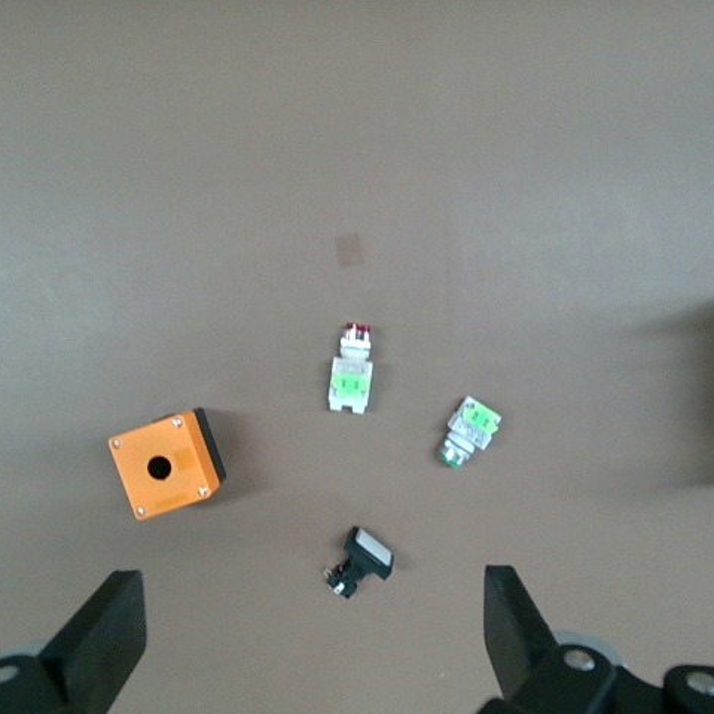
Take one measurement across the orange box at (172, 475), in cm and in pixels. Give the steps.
True size ≈ 7.7 cm
Edges: (154, 422), (183, 505)
Apparent size = √((183 - 154)² + (505 - 422)²) = 88 px
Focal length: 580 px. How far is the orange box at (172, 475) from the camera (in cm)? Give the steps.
Distance = focal length · true size / apparent size = 580 · 7.7 / 88 = 50.8 cm
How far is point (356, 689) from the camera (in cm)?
58.1
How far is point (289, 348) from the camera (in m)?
0.563
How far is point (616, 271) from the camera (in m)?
0.555
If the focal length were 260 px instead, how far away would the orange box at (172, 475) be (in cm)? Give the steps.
Distance = focal length · true size / apparent size = 260 · 7.7 / 88 = 22.8 cm
